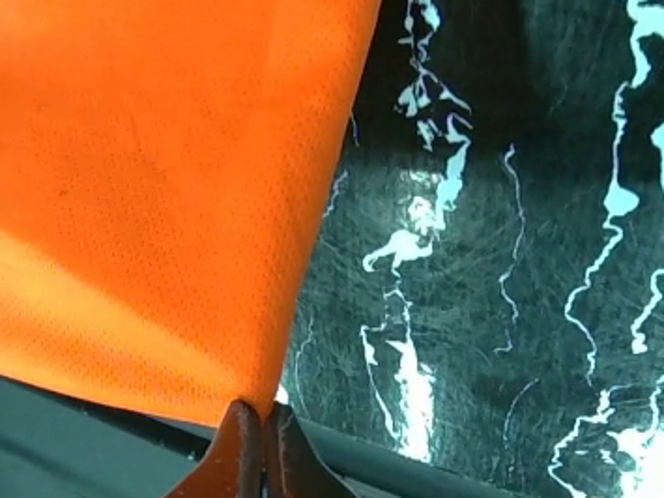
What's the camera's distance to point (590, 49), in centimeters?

Its depth is about 16.2 centimeters.

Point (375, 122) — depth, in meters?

It's 0.193 meters away.

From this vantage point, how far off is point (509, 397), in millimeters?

211 millimeters.

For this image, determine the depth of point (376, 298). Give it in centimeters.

Somewhere near 21.8 centimeters.

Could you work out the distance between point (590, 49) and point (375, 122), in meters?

They're about 0.054 meters apart.

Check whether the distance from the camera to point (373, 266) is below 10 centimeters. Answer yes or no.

no

